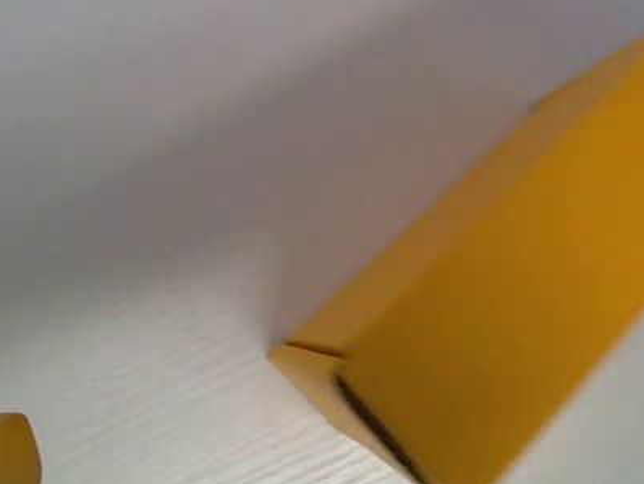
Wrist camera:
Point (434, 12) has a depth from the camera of two hundred fifty-three millimetres.
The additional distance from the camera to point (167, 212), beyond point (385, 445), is eighty-one millimetres.
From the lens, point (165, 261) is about two hundred nineteen millimetres away.
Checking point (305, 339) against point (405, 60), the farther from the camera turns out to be point (405, 60).
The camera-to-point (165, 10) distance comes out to two hundred twenty-three millimetres.
